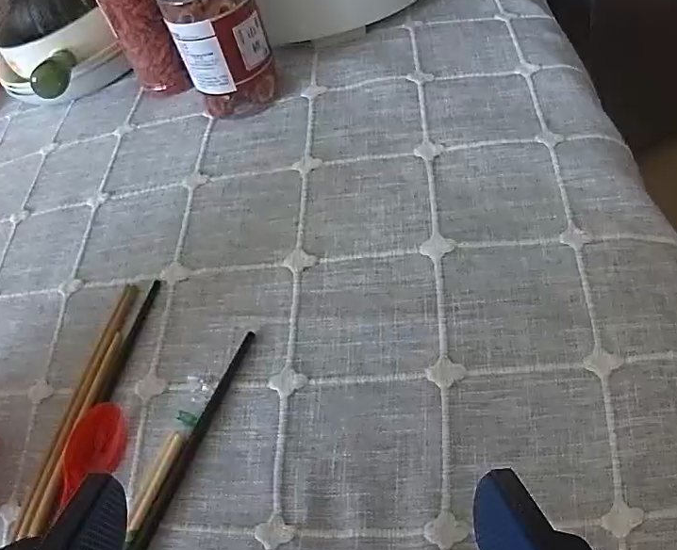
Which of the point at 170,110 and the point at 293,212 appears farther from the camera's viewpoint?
the point at 170,110

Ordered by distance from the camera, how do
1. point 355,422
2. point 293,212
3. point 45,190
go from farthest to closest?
point 45,190
point 293,212
point 355,422

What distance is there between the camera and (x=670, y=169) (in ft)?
2.16

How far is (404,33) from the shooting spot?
1.315 ft

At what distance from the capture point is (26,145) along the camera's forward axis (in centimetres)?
43.0

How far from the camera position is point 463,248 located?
0.29 m

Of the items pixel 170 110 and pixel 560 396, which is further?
pixel 170 110

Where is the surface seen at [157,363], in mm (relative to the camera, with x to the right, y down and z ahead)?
(-92, 45, 284)

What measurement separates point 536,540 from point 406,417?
0.510 feet

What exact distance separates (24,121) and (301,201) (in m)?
0.30

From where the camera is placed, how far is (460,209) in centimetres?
30.1

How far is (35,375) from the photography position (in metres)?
0.29

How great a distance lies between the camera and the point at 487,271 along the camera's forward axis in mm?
275

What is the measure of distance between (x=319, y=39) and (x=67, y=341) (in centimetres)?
28.1

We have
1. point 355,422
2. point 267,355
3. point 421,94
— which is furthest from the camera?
point 421,94

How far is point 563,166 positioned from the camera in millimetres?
302

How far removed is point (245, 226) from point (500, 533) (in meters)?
0.25

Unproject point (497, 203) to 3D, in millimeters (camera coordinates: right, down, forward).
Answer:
(84, -38, 298)

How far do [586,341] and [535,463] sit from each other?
0.203 ft

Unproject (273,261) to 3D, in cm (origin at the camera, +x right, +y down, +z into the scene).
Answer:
(-3.4, -0.7, 30.7)

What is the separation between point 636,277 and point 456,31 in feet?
0.76

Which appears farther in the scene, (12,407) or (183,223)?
(183,223)

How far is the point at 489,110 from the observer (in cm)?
34.0
